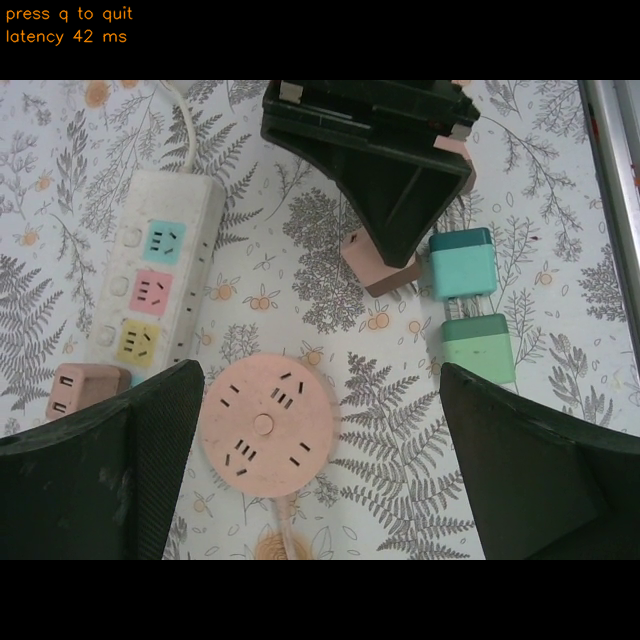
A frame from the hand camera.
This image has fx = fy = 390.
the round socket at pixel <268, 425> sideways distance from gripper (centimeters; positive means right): -3.5
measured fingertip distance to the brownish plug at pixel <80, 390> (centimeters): 19.8
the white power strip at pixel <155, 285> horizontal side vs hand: left
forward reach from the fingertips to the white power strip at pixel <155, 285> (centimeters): 13.9
